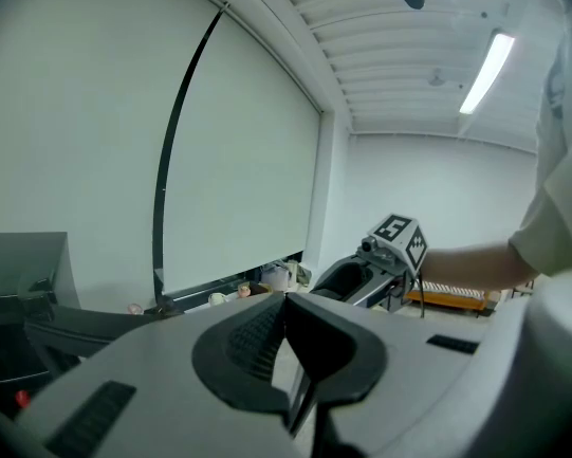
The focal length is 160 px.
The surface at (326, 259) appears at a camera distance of 2.4 metres.
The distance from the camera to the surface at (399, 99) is 1.7 metres.
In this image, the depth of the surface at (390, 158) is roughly 2.4 metres.
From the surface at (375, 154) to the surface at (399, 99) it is 1.1 metres.
